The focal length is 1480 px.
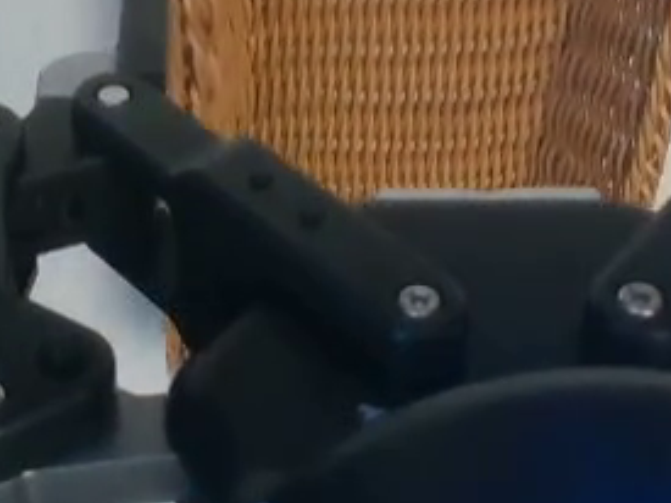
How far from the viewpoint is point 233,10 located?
0.540 meters

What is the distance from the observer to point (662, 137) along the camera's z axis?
570 millimetres

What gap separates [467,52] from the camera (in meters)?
0.590

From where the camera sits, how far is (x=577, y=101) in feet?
1.972

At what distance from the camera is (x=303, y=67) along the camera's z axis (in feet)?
1.912

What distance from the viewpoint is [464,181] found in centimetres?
64.1

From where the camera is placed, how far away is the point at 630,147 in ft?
1.899

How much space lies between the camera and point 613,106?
0.580 meters
